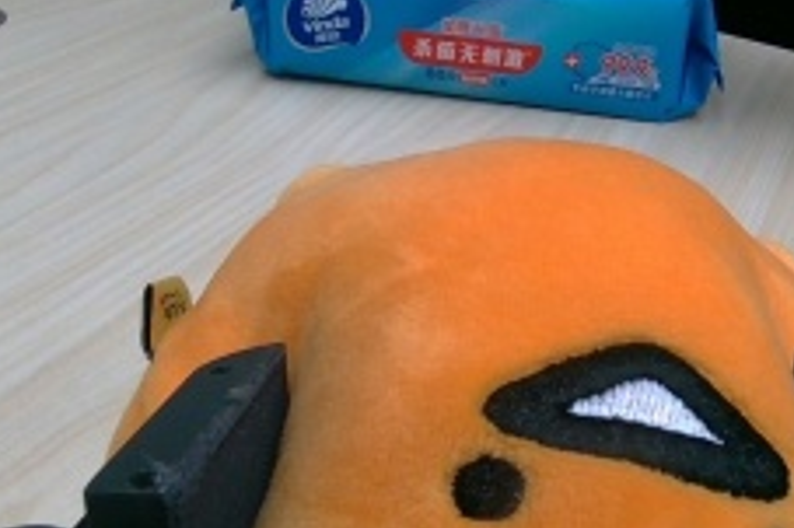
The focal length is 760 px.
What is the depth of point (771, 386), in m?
0.083
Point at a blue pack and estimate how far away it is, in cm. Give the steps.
Position in the image: (519, 15)
Edges: (253, 24), (715, 24)
Span in pixels = 715 - 253 = 462 px
Real span: about 19.6 cm
Depth = focal length * real span / span in pixels = 760 * 19.6 / 462 = 32.2 cm
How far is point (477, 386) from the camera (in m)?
0.076
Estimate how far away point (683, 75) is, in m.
0.328
